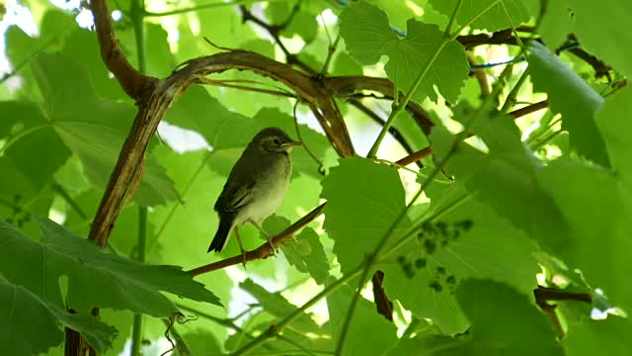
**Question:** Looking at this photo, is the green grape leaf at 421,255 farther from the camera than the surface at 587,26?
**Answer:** Yes

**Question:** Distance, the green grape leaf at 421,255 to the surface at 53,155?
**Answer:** Around 458 mm

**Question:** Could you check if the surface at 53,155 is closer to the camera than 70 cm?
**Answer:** No

